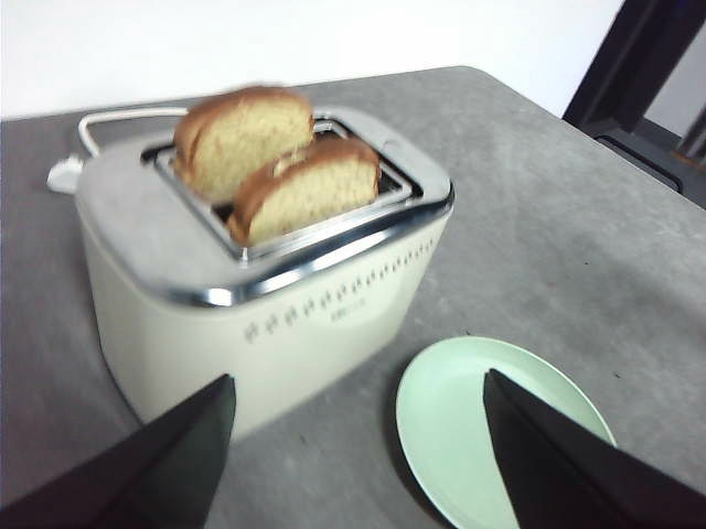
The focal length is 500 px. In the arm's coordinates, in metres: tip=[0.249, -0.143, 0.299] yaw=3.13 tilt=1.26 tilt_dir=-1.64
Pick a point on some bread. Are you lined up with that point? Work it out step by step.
Bread: at (246, 137)
Where the gripper would land if lowered straight down: below the image
Gap right in the image ≈ -0.068 m
Gap up in the image ≈ 0.235 m
Image right, in the arm's axes = (cos(yaw), sin(yaw)) = (cos(3.13), sin(3.13)) = (-1.000, 0.012)
Image up, in the arm's axes = (-sin(yaw), cos(yaw)) = (-0.012, -1.000)
Move = gap right × image right + gap up × image up = -0.068 × (-1.000, 0.012) + 0.235 × (-0.012, -1.000) = (0.065, -0.236) m
Goal = tip + move = (0.249, -0.143) + (0.065, -0.236) = (0.314, -0.379) m
Distance to move = √(0.065² + (-0.236)²) = 0.245 m
Lined up (within 0.02 m)? 0.245 ≥ 0.02, so no
